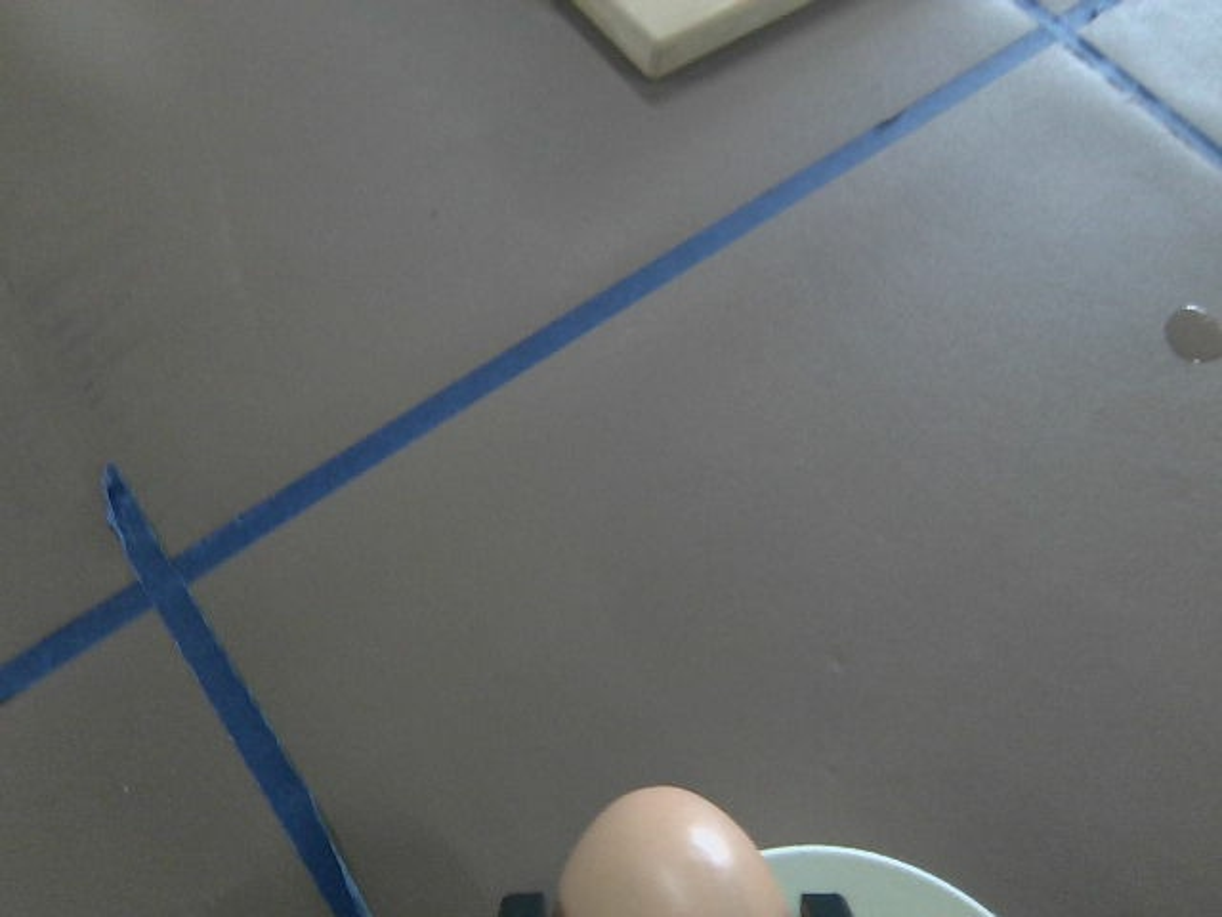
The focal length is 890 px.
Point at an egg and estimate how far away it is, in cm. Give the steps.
Position in the image: (663, 854)
Edges: (571, 852), (758, 852)
Apparent size = 758 - 571 = 187 px
Actual size ≈ 3.4 cm
Depth = focal length * actual size / apparent size = 890 * 3.4 / 187 = 16.2 cm
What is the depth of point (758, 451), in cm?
28.2
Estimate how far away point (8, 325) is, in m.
0.283
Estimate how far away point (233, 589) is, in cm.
25.3
